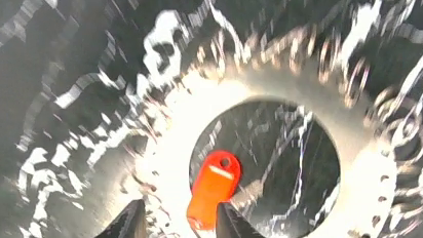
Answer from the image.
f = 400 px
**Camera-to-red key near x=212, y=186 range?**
approximately 0.235 m

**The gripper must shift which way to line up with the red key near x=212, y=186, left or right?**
right

